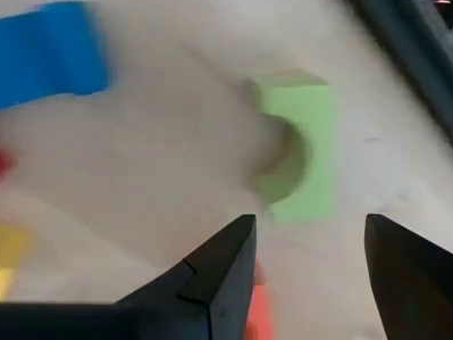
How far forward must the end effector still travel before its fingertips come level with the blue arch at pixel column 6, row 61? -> approx. 3.7 cm
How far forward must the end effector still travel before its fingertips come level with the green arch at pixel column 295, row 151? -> approx. 6.9 cm
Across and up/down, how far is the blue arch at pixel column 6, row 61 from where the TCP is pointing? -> left: 10.6 cm, up: 4.4 cm
